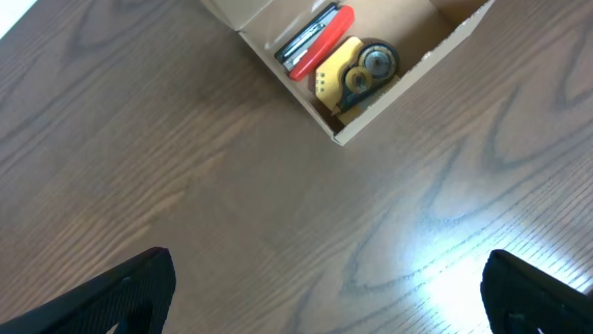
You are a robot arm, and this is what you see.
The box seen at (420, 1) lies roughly 14.6in from the fingertips.
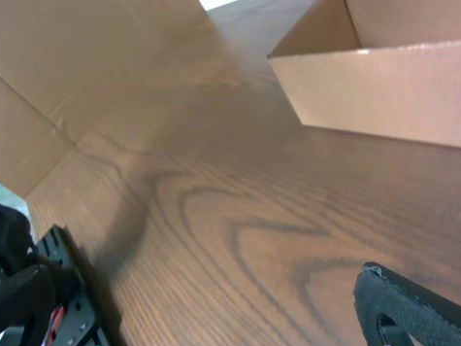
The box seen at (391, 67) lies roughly 9.0in from the fingertips.
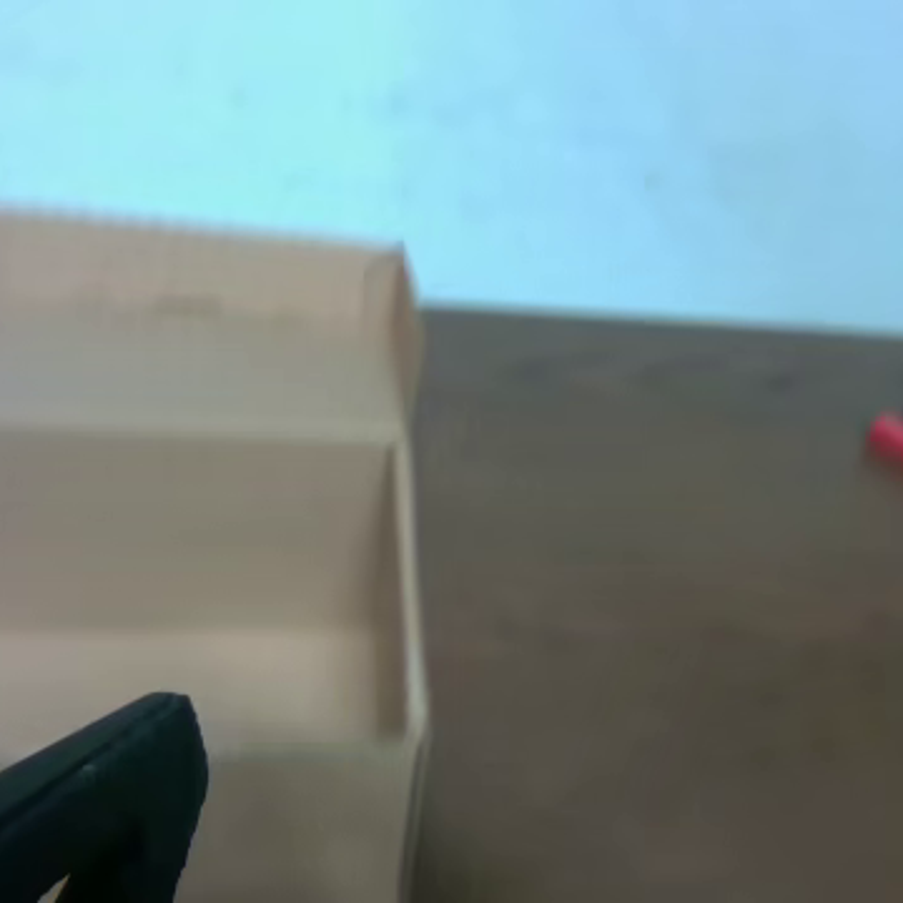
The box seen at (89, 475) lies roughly 10.1in from the fingertips.
